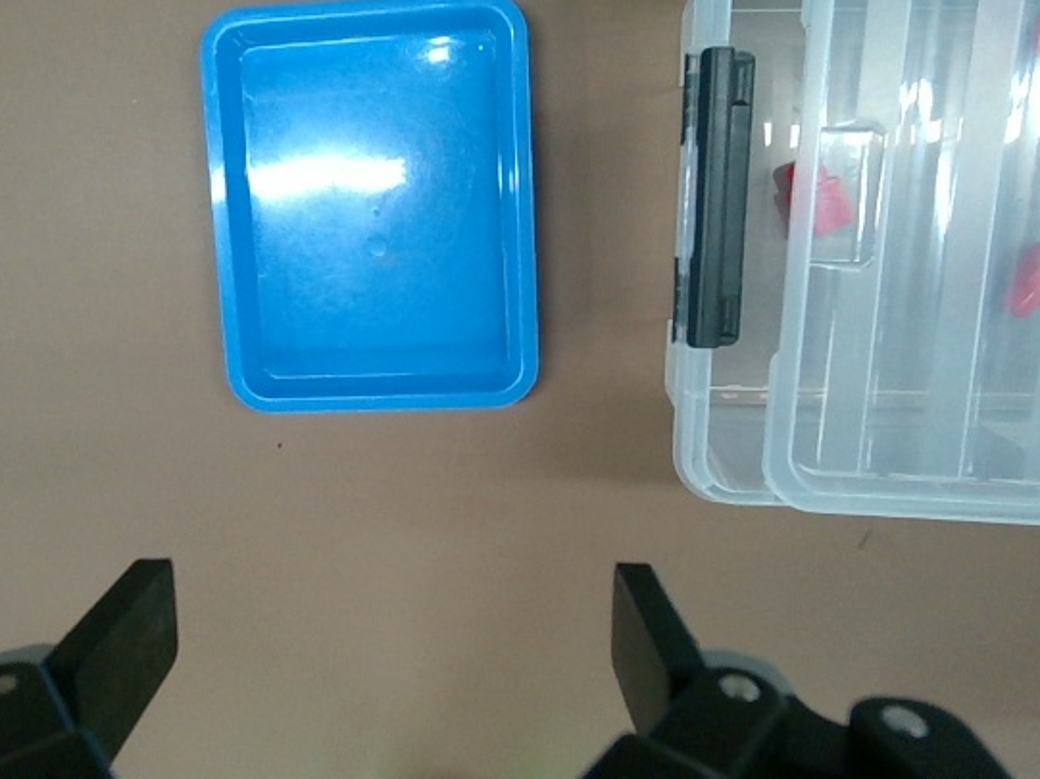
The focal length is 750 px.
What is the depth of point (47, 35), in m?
0.635
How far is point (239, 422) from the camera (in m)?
0.673
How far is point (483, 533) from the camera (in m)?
0.671
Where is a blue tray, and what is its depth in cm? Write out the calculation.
Pixel: (371, 145)
Opposite edges: (363, 0), (377, 409)
Span in the image = √((377 − 363)² + (409 − 0)²) = 409 px
True span ≈ 33.2 cm
Depth = focal length × true span ÷ span in the image = 750 × 33.2 ÷ 409 = 60.9 cm
